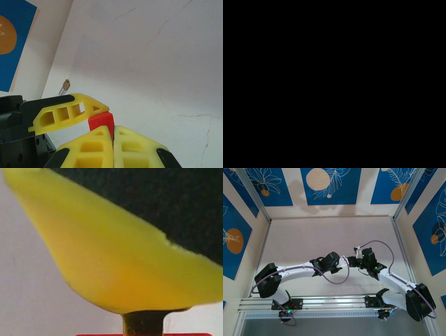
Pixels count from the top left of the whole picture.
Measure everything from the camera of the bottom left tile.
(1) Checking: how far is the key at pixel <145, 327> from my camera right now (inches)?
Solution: Maybe 2.8 inches.
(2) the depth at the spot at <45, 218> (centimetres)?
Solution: Roughly 4.5 centimetres from the viewpoint.
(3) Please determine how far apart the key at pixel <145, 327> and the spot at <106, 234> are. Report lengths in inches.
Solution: Just about 1.4 inches.
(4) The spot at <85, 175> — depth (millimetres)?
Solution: Maybe 38 millimetres.
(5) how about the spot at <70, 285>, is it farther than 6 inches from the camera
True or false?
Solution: false
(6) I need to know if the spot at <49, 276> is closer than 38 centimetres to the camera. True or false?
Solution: true
